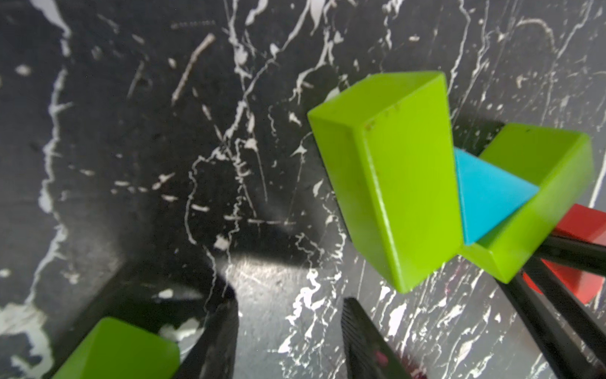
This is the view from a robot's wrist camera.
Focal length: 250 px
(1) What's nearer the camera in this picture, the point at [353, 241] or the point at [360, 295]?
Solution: the point at [353, 241]
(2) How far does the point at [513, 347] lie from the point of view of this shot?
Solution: roughly 21.9 cm
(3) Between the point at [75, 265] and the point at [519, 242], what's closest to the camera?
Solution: the point at [75, 265]
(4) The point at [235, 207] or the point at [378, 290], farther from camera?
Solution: the point at [378, 290]
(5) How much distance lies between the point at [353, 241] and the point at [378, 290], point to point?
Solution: roughly 4.0 cm
